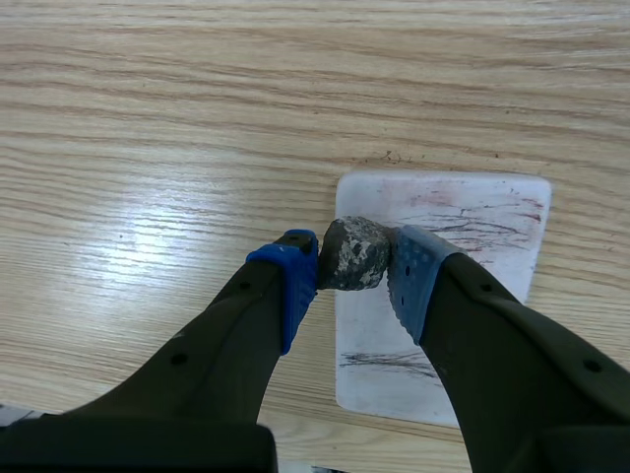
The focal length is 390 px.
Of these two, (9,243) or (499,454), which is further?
(9,243)

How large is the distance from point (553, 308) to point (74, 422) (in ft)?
0.465

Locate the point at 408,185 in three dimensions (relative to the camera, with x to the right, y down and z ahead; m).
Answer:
(0.026, -0.017, 0.113)

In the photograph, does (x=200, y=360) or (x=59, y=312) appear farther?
(x=59, y=312)

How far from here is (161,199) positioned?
0.480ft

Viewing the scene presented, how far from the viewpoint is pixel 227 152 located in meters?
0.133

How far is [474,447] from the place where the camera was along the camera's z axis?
0.094m

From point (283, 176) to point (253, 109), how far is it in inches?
0.93

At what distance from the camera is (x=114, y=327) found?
0.183m

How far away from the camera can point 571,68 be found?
0.338 feet

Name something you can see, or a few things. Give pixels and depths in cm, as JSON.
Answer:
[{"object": "wooden table", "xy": [149, 148], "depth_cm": 13.8}, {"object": "white plate", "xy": [384, 340], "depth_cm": 13.8}, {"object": "bumpy grey rock", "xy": [353, 249], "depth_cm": 12.4}]

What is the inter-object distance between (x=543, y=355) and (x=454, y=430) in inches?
4.51

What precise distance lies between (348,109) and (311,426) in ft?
0.479

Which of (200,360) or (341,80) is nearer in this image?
(200,360)

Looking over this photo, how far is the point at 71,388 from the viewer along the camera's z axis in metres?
0.212

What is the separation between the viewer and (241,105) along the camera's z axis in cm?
12.5

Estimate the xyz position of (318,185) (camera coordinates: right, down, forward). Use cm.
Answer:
(0.0, -2.0, 13.2)

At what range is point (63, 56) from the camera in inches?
5.09
